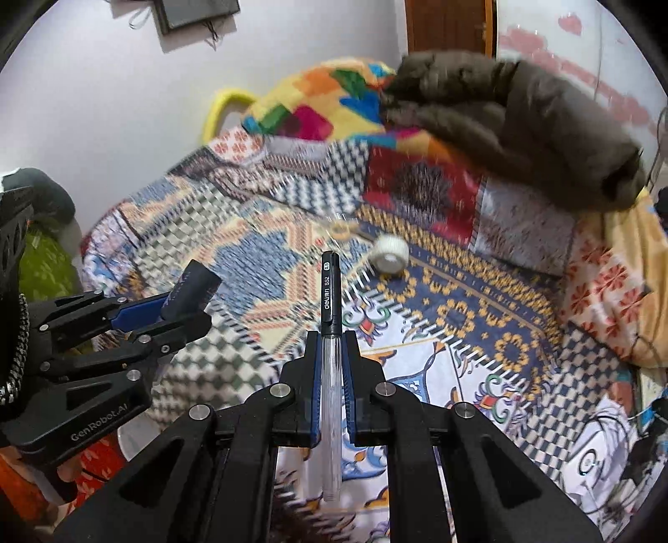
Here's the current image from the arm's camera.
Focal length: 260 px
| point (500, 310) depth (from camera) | 22.5 cm |
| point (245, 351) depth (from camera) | 24.1 cm |
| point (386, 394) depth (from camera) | 7.4 cm |
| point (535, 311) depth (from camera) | 21.4 cm |
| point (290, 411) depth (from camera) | 7.2 cm |
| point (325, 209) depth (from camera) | 35.2 cm |
